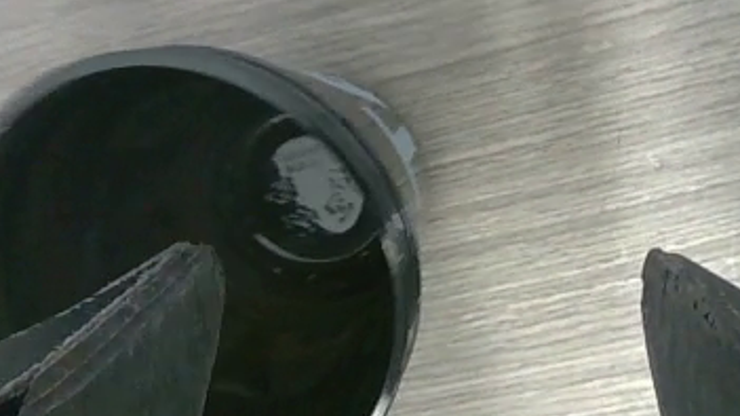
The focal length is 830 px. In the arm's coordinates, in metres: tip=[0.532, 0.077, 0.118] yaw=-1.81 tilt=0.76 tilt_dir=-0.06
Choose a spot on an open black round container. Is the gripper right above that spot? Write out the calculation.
Open black round container: at (247, 362)
Spot straight below the gripper: (488, 182)
Error right in the picture ≈ -0.050 m
Error up in the picture ≈ -0.035 m
Picture right, in the arm's axes = (cos(yaw), sin(yaw)) = (cos(-1.81), sin(-1.81)) = (-0.237, -0.972)
Picture up, in the arm's axes = (-sin(yaw), cos(yaw)) = (0.972, -0.237)
Move = error right · picture right + error up · picture up = -0.050 · (-0.237, -0.972) + (-0.035) · (0.972, -0.237) = (-0.022, 0.057) m
Goal = tip + move = (0.532, 0.077) + (-0.022, 0.057) = (0.510, 0.134) m
Distance to move = √((-0.022)² + 0.057²) = 0.061 m
Lined up (within 0.02 m)? 0.061 ≥ 0.02, so no
